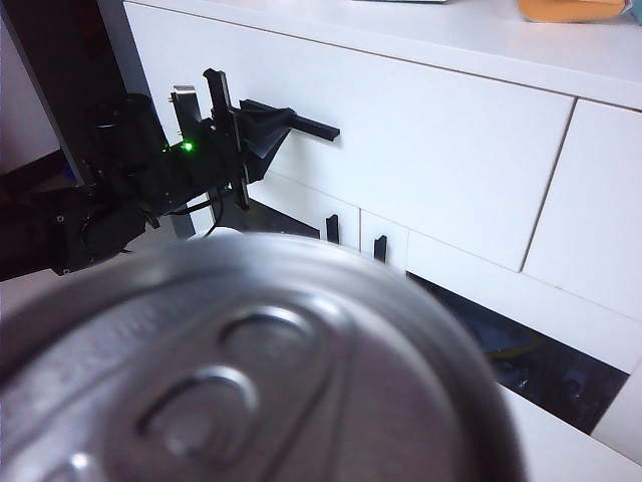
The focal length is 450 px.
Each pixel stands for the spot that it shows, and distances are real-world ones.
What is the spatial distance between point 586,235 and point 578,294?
0.235 ft

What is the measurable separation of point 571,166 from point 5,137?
2425 millimetres

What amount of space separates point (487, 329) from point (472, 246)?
0.408 feet

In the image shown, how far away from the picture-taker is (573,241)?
0.417 metres

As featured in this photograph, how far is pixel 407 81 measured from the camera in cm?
43.3

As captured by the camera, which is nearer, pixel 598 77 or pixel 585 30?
pixel 598 77

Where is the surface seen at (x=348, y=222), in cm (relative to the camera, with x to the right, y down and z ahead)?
(2.9, -2.3, 60.8)

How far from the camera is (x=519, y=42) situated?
38.9cm

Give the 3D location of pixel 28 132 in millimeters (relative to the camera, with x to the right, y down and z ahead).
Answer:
(-1401, -505, 2151)

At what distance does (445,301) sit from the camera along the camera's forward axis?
576 mm

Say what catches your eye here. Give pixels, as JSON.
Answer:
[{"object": "beer can", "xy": [251, 362]}]

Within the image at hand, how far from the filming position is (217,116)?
470mm

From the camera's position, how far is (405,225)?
21.31 inches

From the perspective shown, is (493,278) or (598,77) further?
(493,278)

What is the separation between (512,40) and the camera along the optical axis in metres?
0.394

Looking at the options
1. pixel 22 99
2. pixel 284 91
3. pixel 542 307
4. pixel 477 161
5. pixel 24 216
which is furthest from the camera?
pixel 22 99

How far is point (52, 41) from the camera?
1662 mm

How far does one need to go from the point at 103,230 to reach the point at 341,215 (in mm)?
297
